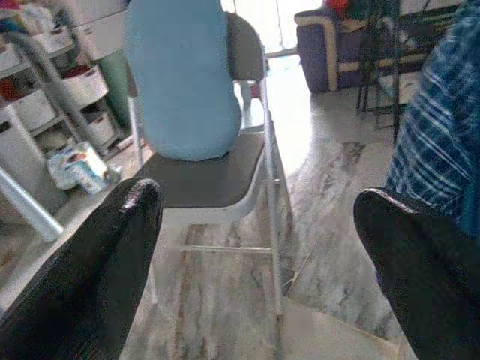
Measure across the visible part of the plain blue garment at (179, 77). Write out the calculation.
Real span: about 24.7 cm
Endpoints: (137, 84), (228, 71)
Span in pixels = sqrt((228 - 137)^2 + (84 - 71)^2) = 92 px
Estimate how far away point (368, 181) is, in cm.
118.8
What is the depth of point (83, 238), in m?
0.065
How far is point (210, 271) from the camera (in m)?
1.013
